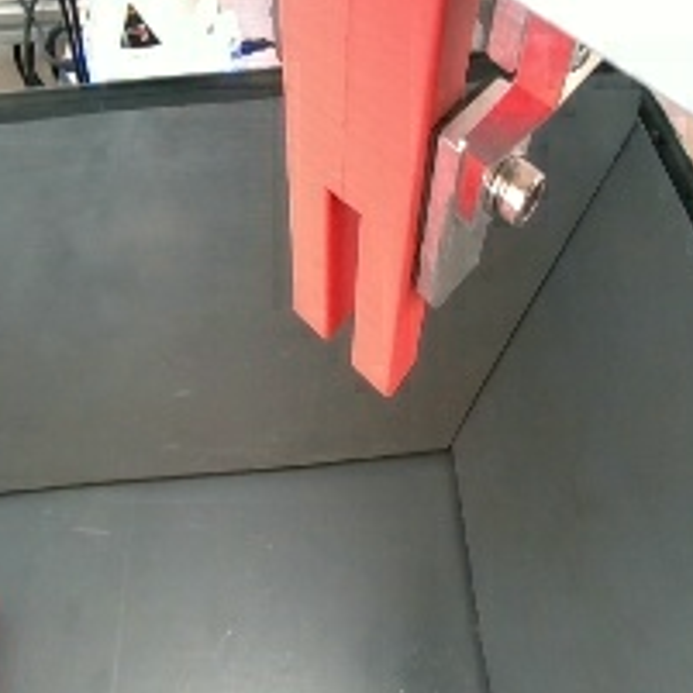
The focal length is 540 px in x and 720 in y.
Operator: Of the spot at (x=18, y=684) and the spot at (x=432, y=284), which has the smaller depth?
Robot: The spot at (x=432, y=284) sits closer.
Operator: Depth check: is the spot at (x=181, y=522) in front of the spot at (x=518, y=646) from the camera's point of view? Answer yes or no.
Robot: No.
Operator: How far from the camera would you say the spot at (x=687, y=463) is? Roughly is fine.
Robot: It's about 12 inches away.
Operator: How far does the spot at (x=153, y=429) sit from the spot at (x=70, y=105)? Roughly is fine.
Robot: Looks like 7 inches.
